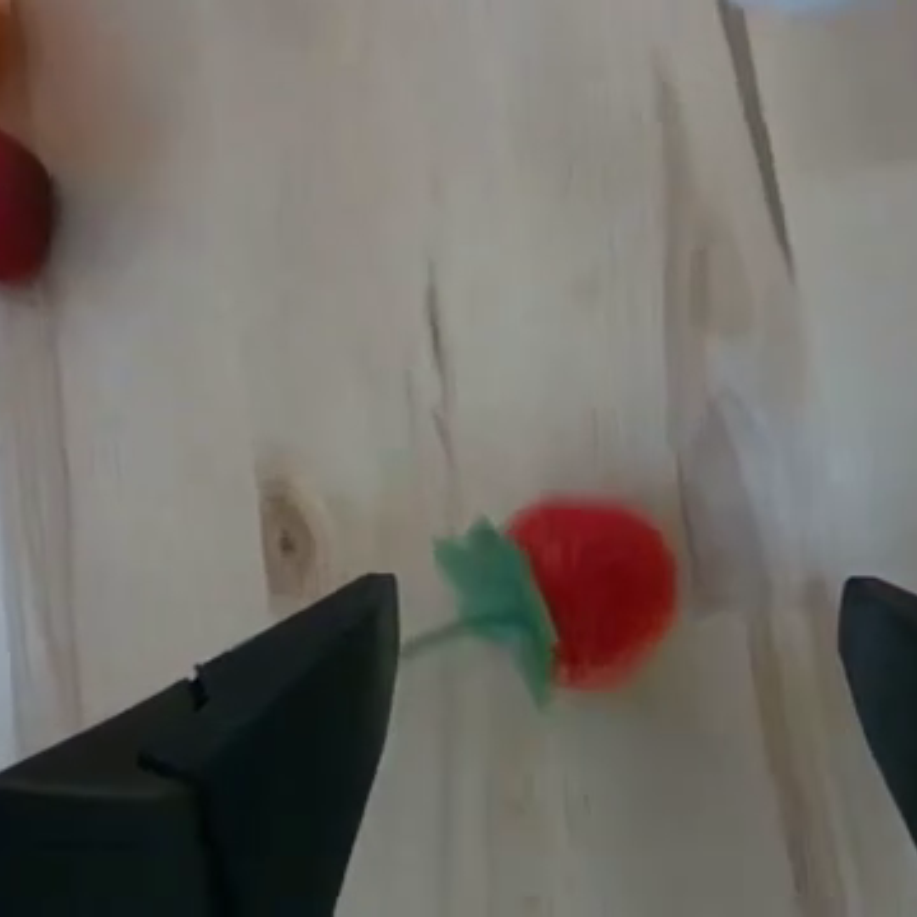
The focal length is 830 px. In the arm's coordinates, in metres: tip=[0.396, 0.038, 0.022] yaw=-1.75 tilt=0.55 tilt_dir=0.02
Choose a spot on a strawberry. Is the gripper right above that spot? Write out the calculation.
Strawberry: at (587, 592)
Spot straight below the gripper: (623, 611)
Error right in the picture ≈ -0.004 m
Error up in the picture ≈ 0.002 m
Picture right, in the arm's axes = (cos(yaw), sin(yaw)) = (cos(-1.75), sin(-1.75)) = (-0.178, -0.984)
Picture up, in the arm's axes = (-sin(yaw), cos(yaw)) = (0.984, -0.178)
Move = error right × picture right + error up × picture up = -0.004 × (-0.178, -0.984) + 0.002 × (0.984, -0.178) = (0.003, 0.004) m
New position = tip + move = (0.396, 0.038) + (0.003, 0.004) = (0.399, 0.042) m
Length of the move = √(0.003² + 0.004²) = 0.005 m
Lined up (within 0.02 m)? 0.005 < 0.02, so yes
